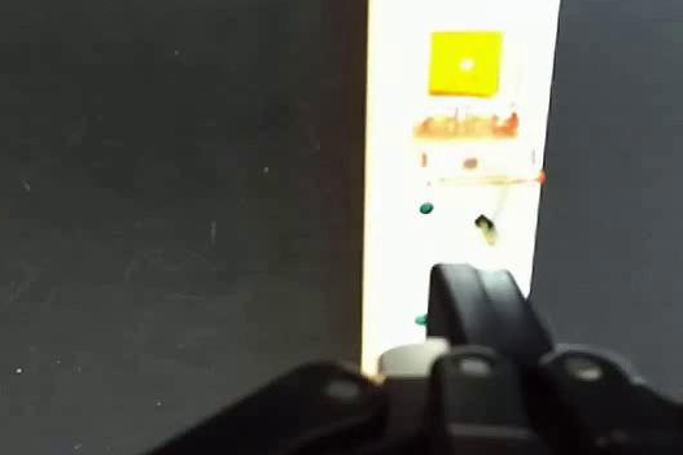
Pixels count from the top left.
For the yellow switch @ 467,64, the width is 21 mm.
